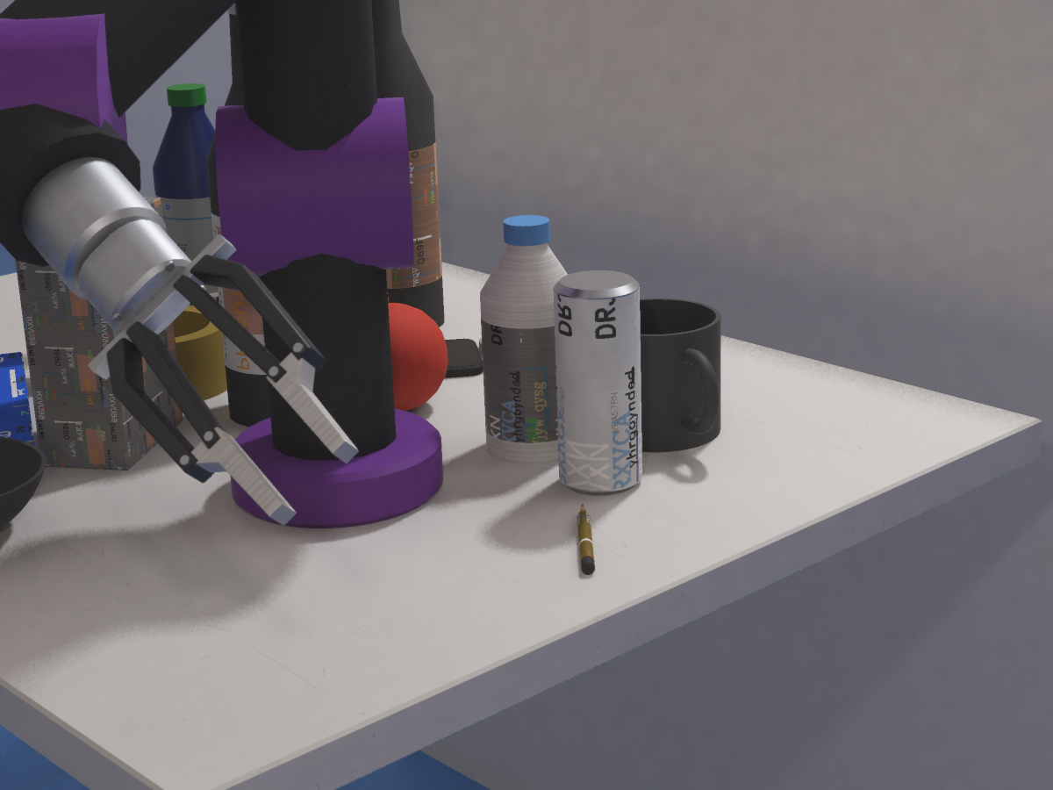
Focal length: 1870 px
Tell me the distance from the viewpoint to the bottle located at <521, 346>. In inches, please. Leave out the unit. 47.2
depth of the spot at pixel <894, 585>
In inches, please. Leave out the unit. 62.7
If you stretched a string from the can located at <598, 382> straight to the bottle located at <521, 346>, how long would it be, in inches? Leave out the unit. 3.1
